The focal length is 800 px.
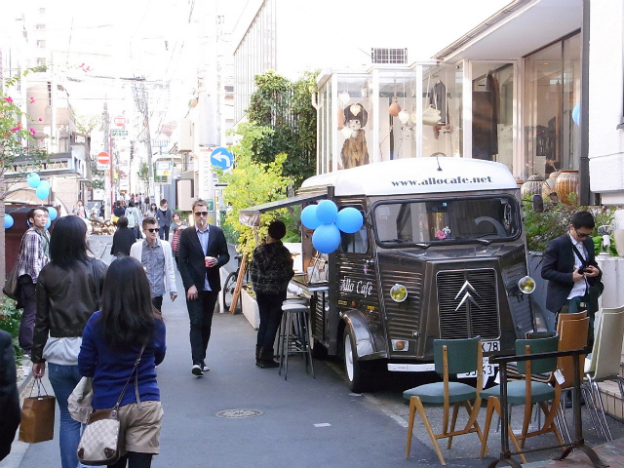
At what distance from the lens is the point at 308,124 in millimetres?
25266

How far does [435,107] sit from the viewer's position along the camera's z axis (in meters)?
19.4

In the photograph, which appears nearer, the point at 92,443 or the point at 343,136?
the point at 92,443

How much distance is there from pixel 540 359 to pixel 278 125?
1997 centimetres

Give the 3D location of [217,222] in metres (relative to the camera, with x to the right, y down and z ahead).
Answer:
(-2.18, -0.26, 18.61)

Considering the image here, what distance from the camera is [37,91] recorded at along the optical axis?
4934 cm

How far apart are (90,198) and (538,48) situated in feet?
196

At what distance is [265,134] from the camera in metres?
24.6

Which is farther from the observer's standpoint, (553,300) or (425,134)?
(425,134)

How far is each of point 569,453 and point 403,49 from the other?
18351 millimetres

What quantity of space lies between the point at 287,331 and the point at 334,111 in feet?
34.4

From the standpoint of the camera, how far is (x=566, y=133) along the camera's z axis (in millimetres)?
15883

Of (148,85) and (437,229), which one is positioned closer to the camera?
(437,229)

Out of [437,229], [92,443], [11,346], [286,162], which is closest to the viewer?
[11,346]

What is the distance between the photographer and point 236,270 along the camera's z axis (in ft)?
58.6

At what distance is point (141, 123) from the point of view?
6044 centimetres

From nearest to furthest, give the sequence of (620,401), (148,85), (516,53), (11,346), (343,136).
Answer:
(11,346)
(620,401)
(516,53)
(343,136)
(148,85)

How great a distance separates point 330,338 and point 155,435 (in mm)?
5394

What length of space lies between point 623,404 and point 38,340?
5335 mm

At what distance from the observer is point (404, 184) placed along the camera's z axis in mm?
9195

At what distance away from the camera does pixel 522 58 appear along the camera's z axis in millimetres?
17438

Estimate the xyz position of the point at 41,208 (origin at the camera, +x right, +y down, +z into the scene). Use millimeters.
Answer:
(-3566, -341, 10570)

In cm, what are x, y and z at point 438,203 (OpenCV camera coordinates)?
(144, -35, 916)
